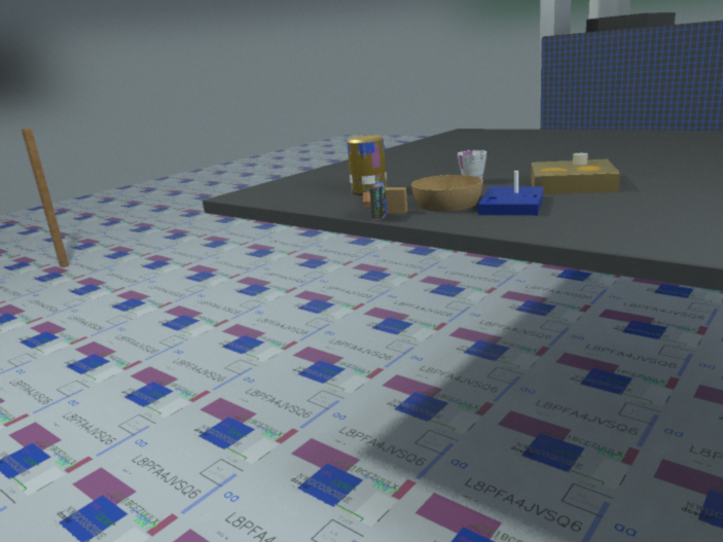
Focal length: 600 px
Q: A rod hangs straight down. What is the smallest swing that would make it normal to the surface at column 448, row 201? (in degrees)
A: 74
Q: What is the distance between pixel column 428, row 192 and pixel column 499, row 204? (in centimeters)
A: 12.4
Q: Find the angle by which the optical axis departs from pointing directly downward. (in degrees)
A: 70
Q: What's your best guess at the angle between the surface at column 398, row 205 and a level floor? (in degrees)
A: 90
